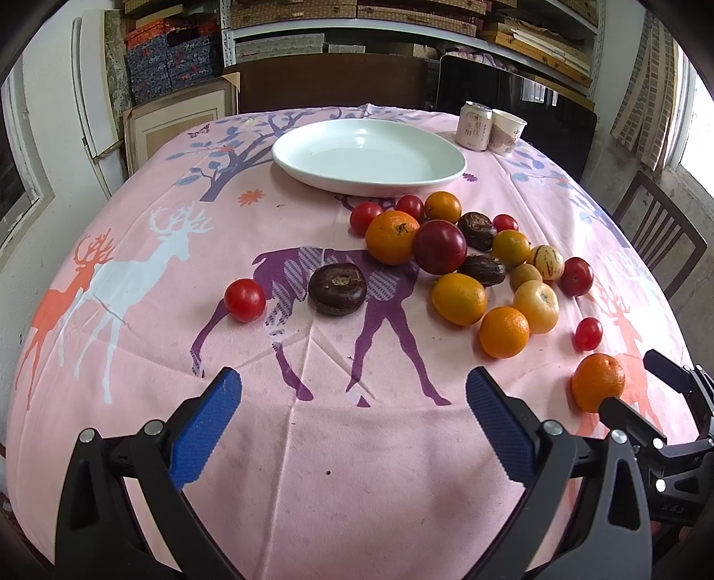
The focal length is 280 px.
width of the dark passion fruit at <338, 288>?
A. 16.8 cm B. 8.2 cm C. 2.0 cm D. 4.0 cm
D
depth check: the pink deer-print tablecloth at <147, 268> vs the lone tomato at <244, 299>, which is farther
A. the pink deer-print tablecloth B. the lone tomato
A
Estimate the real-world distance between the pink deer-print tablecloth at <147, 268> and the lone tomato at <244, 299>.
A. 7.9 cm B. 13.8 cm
B
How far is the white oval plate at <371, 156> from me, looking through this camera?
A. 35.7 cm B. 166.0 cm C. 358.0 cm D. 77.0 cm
A
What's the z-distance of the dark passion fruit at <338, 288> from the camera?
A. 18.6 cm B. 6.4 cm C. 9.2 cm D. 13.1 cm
A
